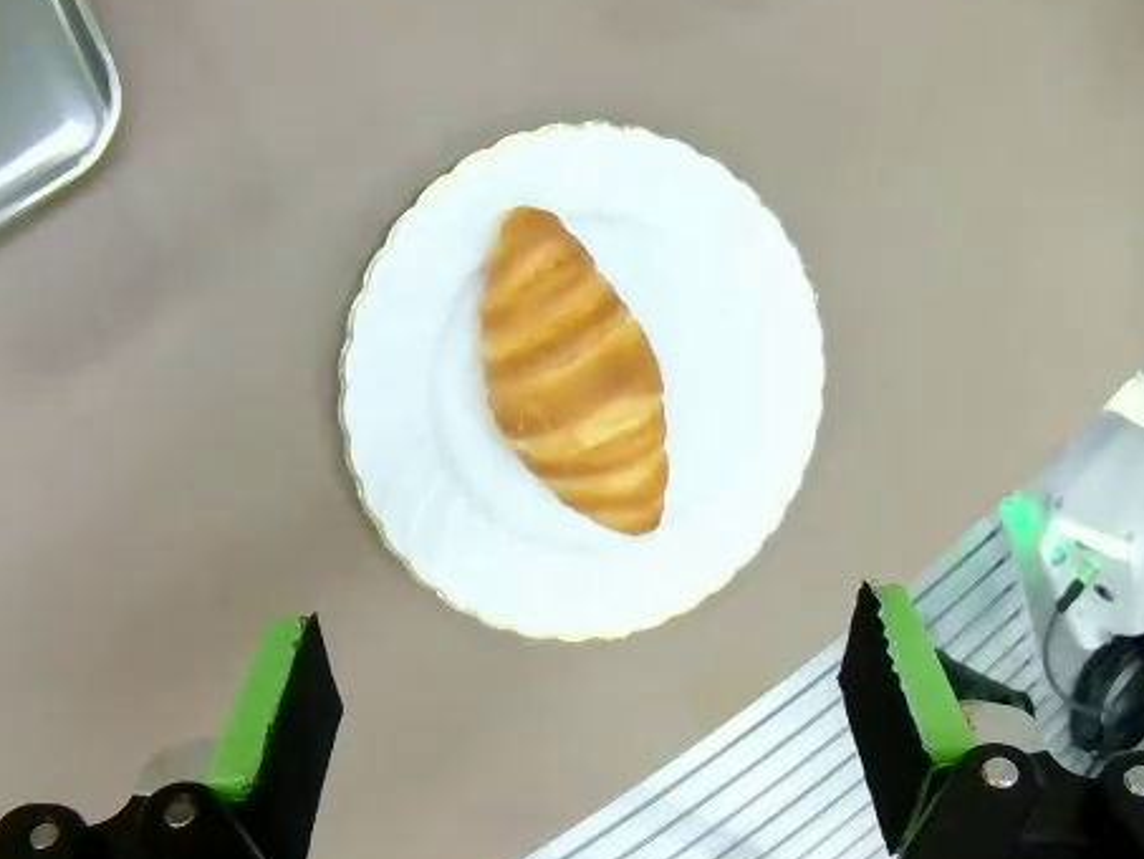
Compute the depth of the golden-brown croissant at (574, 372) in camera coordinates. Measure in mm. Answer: 360 millimetres
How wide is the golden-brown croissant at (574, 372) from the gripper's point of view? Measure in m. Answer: 0.07 metres
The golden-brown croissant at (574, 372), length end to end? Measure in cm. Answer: 12 centimetres
